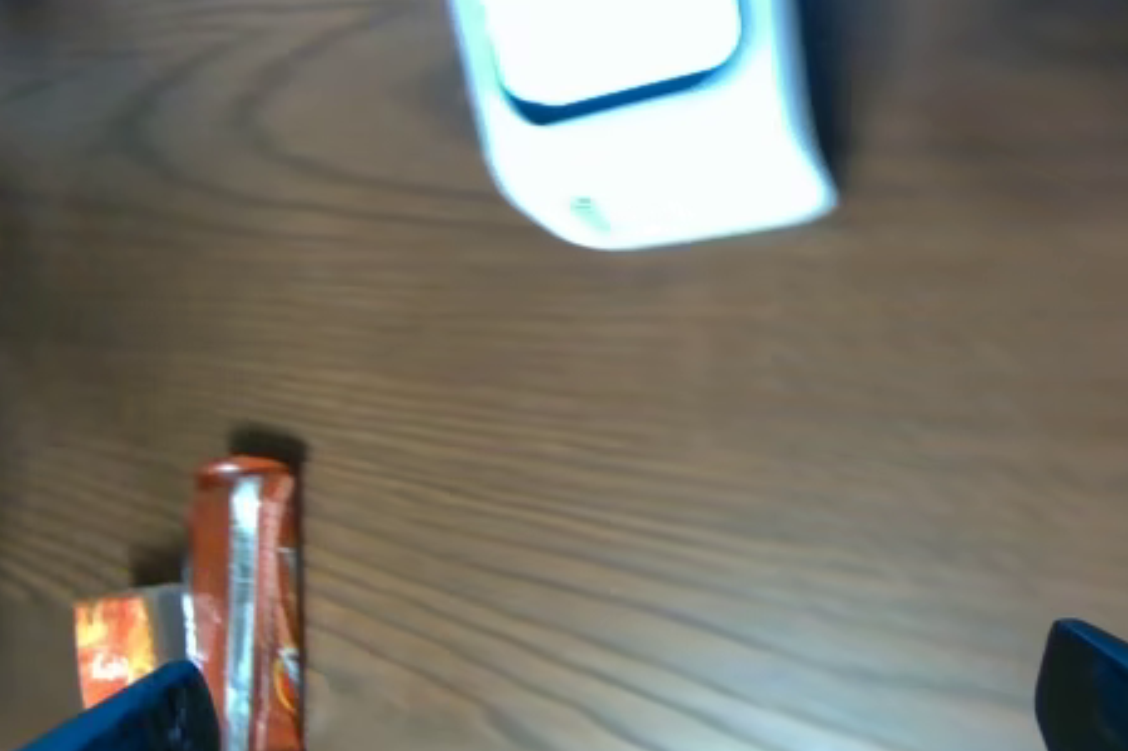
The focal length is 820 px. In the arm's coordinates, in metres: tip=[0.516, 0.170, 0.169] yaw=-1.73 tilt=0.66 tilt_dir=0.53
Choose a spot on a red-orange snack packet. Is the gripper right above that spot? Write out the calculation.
Red-orange snack packet: pixel (244, 518)
Spot straight below the gripper: (855, 561)
Offset right in the image: about -0.245 m
Offset up in the image: about 0.005 m
Image right, in the arm's axes = (cos(yaw), sin(yaw)) = (cos(-1.73), sin(-1.73)) = (-0.159, -0.987)
Image up, in the arm's axes = (-sin(yaw), cos(yaw)) = (0.987, -0.159)
Move = offset right * image right + offset up * image up = -0.245 * (-0.159, -0.987) + 0.005 * (0.987, -0.159) = (0.044, 0.241) m
Goal = tip + move = (0.516, 0.170) + (0.044, 0.241) = (0.560, 0.411) m
Length of the move = sqrt(0.044^2 + 0.241^2) = 0.245 m
Lined up (within 0.02 m)? 0.245 >= 0.02, so no
